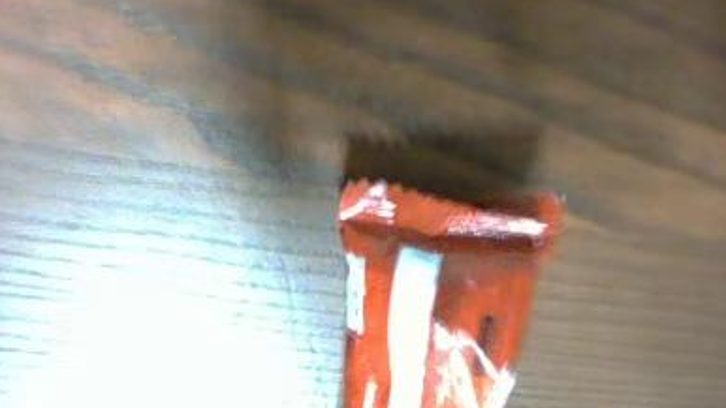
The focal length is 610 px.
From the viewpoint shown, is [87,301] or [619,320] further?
[619,320]

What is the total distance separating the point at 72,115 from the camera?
0.144 meters

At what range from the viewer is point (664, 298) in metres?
0.174

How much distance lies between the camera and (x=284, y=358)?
0.531 feet

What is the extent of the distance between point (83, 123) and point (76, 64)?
0.013m

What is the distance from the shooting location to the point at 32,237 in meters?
0.148

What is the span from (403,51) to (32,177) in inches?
3.56

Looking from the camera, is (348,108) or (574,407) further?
(574,407)

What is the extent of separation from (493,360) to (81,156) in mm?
106

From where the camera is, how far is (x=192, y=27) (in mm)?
144

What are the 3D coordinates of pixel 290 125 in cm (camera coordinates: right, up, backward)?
(-1.7, 1.9, -15.1)

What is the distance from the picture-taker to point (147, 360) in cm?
15.7

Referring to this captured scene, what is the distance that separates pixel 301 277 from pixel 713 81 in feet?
0.406

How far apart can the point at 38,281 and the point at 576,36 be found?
0.145 meters

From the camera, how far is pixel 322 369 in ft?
0.538

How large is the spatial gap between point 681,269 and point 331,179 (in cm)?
10.7

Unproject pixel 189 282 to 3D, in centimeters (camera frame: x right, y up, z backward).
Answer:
(-4.3, -2.0, -15.5)

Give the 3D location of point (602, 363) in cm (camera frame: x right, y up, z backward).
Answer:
(7.3, -4.8, -17.6)

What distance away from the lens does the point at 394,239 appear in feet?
0.458

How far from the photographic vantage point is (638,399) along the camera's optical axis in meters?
0.180

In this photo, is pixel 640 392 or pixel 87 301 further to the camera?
pixel 640 392
